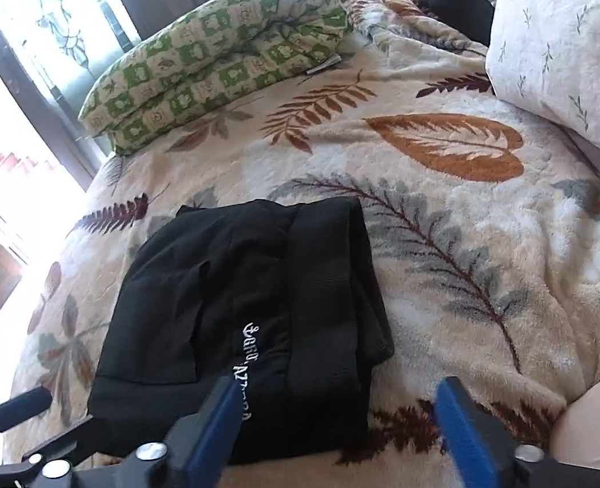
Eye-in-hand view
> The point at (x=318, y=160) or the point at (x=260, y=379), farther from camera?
The point at (x=318, y=160) is further.
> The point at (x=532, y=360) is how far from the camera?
About 16.4 cm.
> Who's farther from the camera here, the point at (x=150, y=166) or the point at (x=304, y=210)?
The point at (x=150, y=166).
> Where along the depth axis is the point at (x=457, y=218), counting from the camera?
Maybe 23.9 cm.
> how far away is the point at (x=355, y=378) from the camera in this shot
About 15.6 cm.
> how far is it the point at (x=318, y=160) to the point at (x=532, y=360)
They're about 25.7 cm apart.
